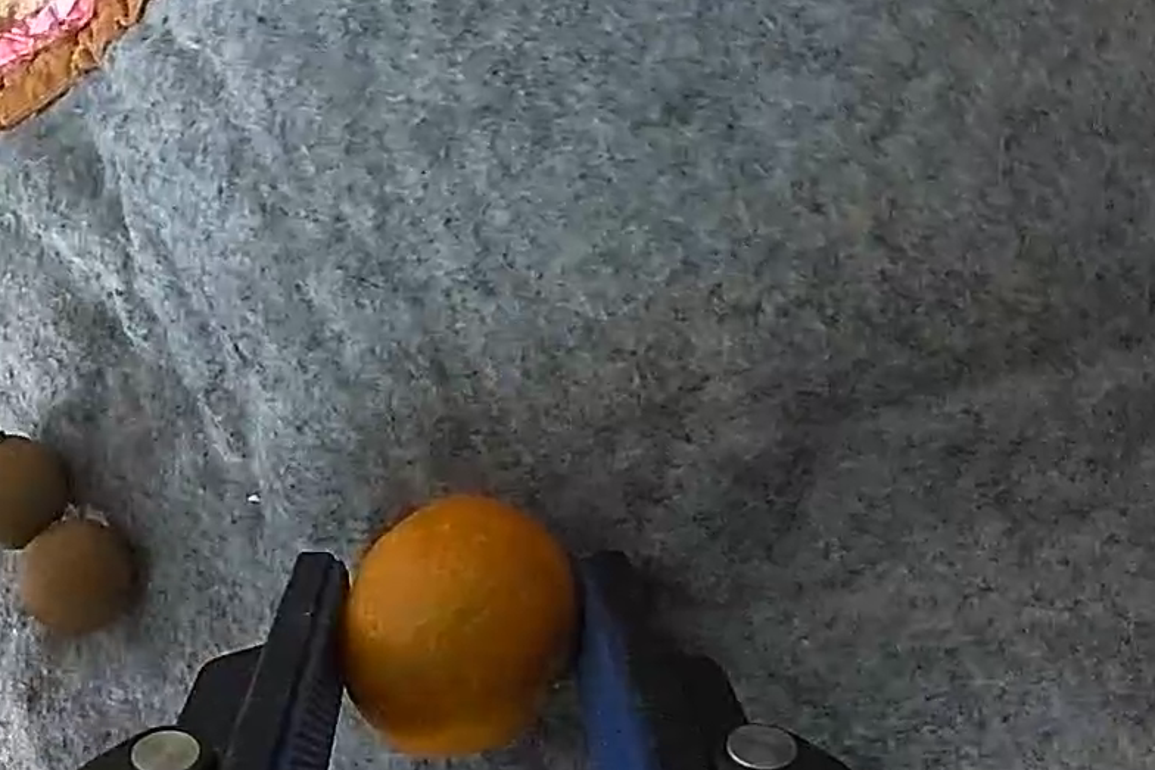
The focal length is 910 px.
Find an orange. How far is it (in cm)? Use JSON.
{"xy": [458, 626], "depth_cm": 10.0}
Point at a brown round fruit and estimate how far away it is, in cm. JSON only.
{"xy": [16, 480], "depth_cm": 15.4}
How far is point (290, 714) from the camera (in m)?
0.083
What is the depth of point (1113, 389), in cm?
8.9
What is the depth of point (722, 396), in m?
0.113
